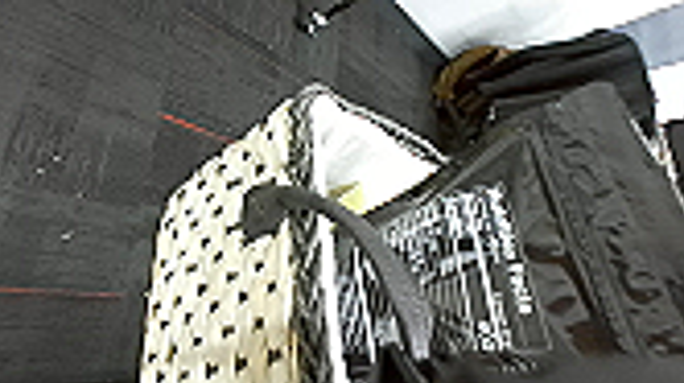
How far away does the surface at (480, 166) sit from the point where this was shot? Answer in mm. Roughly 215 millimetres from the viewpoint.
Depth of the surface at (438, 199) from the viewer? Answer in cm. Maybe 21.6 centimetres.
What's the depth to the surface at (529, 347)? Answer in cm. About 16.6 centimetres from the camera.
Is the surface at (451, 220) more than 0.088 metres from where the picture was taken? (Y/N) Y
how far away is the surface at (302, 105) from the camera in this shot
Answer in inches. Approximately 9.3 inches.
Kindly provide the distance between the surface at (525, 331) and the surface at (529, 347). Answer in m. Somewhere around 0.007 metres.
